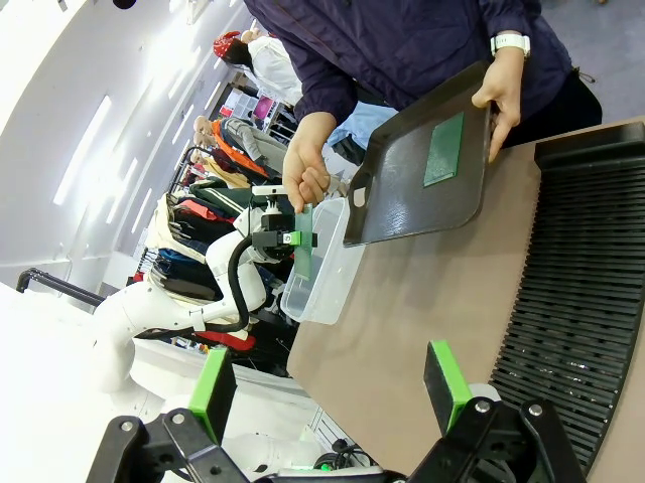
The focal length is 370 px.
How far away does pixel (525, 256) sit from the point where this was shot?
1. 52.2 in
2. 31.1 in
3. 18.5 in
3. 18.5 in
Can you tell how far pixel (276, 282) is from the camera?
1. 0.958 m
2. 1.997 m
2. 1.997 m
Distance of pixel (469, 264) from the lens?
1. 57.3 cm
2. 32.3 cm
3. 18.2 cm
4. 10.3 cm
1. 57.3 cm
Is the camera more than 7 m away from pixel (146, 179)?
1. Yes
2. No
2. No
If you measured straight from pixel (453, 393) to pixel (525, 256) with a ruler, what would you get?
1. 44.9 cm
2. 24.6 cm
1. 44.9 cm
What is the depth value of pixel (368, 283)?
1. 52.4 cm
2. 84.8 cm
2. 84.8 cm
